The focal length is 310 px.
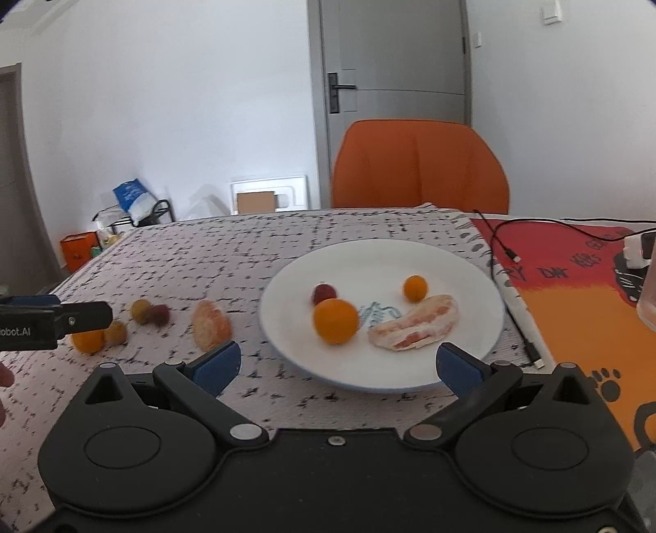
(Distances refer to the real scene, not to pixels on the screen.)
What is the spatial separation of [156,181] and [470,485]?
7.126 feet

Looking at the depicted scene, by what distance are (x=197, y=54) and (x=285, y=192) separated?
3.431 ft

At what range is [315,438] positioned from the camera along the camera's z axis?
5.6 cm

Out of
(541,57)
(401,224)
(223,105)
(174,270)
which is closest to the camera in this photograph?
(174,270)

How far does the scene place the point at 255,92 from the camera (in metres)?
1.455

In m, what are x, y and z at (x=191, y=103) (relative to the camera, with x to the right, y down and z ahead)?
(-0.869, -0.999, 1.478)

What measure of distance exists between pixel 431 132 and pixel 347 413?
768 millimetres

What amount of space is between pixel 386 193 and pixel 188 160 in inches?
58.10

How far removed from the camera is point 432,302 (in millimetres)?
260

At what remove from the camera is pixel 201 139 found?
159.1 centimetres

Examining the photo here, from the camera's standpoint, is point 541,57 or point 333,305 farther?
point 541,57

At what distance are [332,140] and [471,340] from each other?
1.575 m

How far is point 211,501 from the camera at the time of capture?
3.6 centimetres

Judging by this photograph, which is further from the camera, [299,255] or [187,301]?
[299,255]

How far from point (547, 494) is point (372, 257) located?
299mm

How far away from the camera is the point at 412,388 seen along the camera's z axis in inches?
6.41

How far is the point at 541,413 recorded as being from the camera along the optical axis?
0.177ft

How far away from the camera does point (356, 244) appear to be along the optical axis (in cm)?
33.2

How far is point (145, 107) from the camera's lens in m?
1.463

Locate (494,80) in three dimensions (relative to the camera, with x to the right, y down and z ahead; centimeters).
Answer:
(74.5, -90.3, 110.3)

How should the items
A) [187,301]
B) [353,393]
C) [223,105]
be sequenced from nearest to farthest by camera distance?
[353,393] < [187,301] < [223,105]

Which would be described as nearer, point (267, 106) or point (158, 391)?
point (158, 391)

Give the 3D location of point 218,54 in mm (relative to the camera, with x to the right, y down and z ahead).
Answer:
(-681, -1243, 1328)
